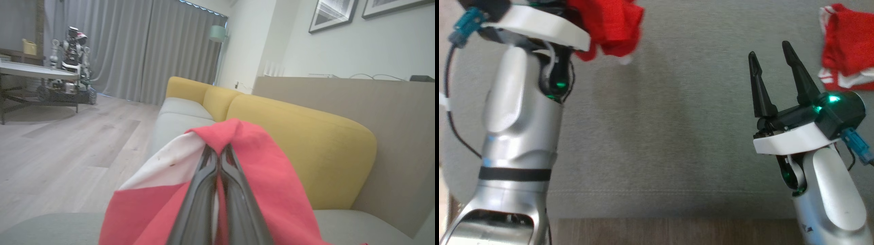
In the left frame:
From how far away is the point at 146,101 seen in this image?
3.522 metres

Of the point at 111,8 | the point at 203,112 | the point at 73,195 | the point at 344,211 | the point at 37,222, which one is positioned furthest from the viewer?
the point at 111,8

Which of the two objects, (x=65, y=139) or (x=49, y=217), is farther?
(x=65, y=139)

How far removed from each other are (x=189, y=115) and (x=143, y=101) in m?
2.432

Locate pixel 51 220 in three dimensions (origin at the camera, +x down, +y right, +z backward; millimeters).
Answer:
(182, -333, -313)

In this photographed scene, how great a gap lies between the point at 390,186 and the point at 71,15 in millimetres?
4549

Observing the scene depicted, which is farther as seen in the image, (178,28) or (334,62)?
(178,28)

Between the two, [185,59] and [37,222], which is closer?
[37,222]

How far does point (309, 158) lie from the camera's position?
0.664 metres

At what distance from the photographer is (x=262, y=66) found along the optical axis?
185.2 cm

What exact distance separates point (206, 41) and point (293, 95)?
2849 millimetres

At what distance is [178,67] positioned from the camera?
348.7cm

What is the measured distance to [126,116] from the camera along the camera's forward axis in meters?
2.310

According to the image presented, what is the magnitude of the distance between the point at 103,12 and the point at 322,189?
13.461 ft

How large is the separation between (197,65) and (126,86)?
4.961ft

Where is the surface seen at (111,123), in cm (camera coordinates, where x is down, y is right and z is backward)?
(-7.2, -122.2, -188.2)

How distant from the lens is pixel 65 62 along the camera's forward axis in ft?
6.783

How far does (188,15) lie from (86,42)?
197.7cm

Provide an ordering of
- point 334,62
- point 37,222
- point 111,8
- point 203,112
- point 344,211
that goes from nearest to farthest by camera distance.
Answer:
point 37,222 < point 344,211 < point 334,62 < point 203,112 < point 111,8

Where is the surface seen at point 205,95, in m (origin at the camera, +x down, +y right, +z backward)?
(-0.568, -0.207, -2.767)

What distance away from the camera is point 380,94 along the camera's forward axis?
28.37 inches

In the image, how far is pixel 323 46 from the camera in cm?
138.6

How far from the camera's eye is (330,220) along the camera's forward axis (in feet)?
1.653
